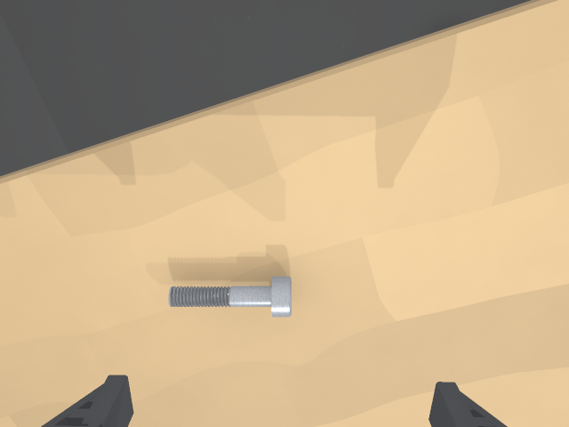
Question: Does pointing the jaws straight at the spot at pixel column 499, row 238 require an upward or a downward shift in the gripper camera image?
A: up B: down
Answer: A

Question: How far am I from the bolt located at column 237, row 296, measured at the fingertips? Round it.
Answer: 0.06 m

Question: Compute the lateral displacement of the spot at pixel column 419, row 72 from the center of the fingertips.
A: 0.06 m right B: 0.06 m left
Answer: A

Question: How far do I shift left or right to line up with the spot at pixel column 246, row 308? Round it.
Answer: 0.02 m left

